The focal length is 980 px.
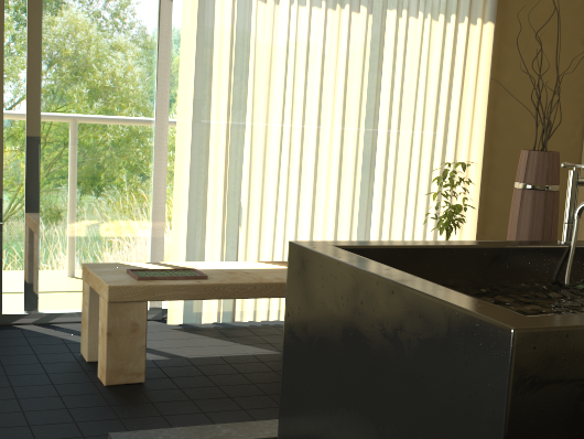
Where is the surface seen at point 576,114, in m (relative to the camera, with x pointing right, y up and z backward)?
(1.64, 0.60, -5.65)

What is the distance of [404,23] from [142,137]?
148 centimetres

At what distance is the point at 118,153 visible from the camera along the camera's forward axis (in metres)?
4.83

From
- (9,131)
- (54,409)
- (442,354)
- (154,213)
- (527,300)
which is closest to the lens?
(442,354)

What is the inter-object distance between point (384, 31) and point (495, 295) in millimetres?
2646

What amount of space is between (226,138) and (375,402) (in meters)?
2.74

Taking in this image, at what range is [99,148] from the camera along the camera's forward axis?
15.7 feet

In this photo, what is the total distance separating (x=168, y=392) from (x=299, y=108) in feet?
5.81

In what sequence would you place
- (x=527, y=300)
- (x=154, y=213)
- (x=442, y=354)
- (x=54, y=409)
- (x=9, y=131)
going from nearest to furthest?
(x=442, y=354) → (x=527, y=300) → (x=54, y=409) → (x=9, y=131) → (x=154, y=213)

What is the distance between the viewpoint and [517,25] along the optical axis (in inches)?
213

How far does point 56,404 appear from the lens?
3539mm

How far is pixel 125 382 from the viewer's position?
382 cm

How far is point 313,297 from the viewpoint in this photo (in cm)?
257

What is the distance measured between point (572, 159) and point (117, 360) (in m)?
3.11

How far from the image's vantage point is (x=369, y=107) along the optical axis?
201 inches

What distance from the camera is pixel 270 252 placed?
4.99 metres

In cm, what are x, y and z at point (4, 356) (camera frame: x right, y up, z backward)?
(-122, -58, -414)

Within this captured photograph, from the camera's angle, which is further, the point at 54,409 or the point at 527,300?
the point at 54,409

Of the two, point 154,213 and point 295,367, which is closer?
point 295,367

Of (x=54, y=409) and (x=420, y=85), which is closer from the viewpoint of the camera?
(x=54, y=409)

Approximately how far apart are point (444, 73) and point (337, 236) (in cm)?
104

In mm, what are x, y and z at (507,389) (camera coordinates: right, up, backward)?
(393, -311, -1766)

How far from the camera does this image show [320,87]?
196 inches
